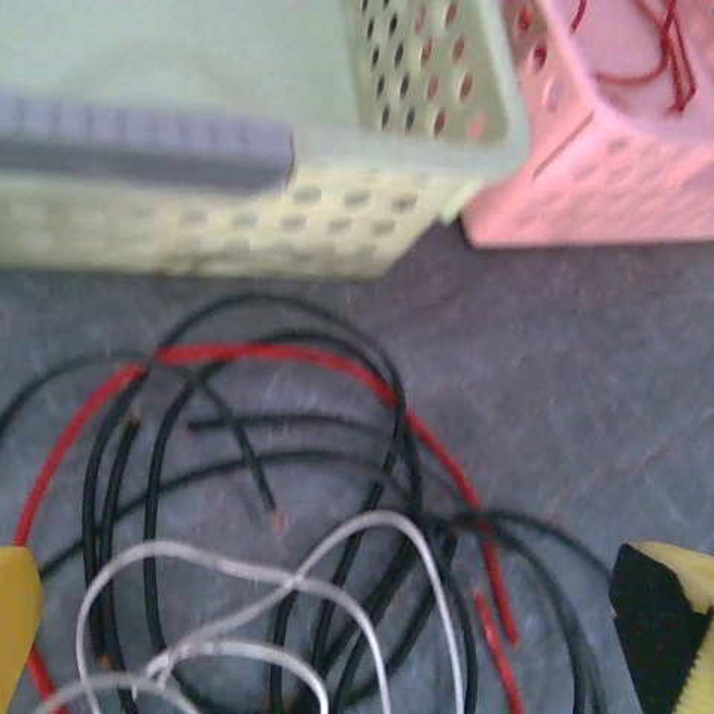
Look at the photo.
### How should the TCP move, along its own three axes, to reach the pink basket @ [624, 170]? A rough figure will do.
4 inches right, 2 inches up and 5 inches forward

